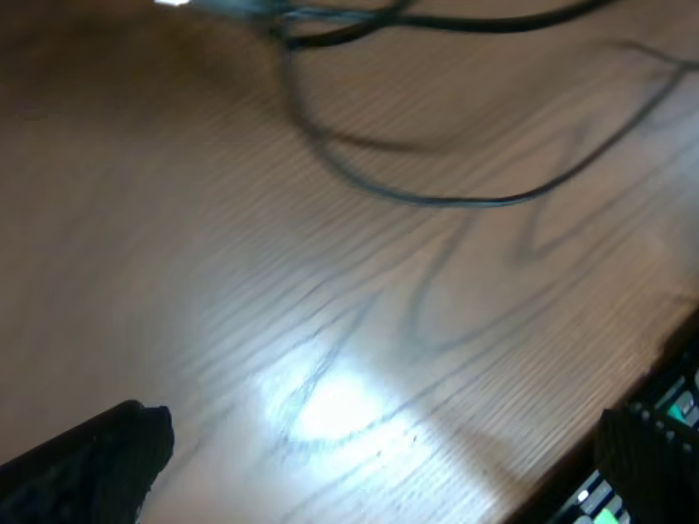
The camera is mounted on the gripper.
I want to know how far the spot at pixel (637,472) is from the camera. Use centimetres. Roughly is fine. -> roughly 8 centimetres
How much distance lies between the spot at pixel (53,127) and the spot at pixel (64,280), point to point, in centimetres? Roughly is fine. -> roughly 7 centimetres
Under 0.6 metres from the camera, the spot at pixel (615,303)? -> yes
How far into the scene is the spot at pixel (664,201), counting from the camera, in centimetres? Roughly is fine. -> roughly 34 centimetres
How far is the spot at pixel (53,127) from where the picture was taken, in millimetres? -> roughly 222 millimetres
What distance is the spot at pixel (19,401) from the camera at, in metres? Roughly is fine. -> roughly 0.23 metres
